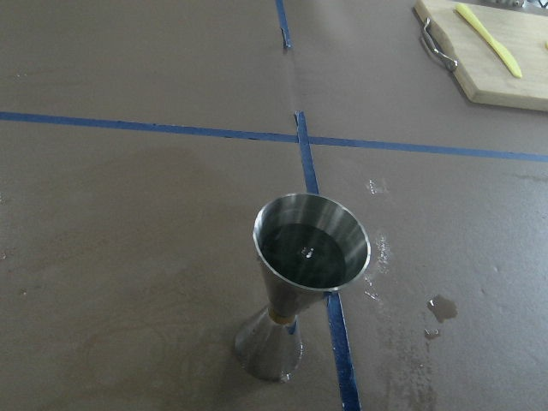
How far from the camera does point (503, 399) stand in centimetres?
25.1

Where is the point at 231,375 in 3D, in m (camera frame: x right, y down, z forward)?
(-0.025, 0.098, 0.233)

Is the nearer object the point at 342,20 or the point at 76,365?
the point at 76,365

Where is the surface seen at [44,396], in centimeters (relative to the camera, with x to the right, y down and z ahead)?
(-12.2, 10.0, 21.0)

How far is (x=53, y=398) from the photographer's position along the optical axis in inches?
8.25

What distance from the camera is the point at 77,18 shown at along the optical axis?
1.399 feet

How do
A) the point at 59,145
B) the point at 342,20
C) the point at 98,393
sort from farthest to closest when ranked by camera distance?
the point at 342,20
the point at 59,145
the point at 98,393

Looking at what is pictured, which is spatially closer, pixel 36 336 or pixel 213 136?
pixel 36 336

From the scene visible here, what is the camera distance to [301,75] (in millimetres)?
433

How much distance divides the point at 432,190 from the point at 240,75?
8.77 inches

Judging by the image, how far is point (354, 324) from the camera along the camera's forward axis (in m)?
0.27

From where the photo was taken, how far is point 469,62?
48.1 cm

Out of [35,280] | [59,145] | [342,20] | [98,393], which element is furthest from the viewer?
[342,20]

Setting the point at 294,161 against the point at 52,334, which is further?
the point at 294,161

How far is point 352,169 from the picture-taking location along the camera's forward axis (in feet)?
1.17

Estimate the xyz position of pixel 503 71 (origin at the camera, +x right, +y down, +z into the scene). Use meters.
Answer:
(0.280, -0.167, 0.485)

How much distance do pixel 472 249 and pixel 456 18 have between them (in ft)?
1.27

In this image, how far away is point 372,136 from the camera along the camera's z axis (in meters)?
0.39

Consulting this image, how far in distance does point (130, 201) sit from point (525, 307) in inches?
12.01

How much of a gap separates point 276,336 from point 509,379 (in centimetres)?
15.7

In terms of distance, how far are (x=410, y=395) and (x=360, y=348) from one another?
0.129 feet

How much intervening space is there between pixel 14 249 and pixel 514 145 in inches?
18.26

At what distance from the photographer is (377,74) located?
1.512 ft
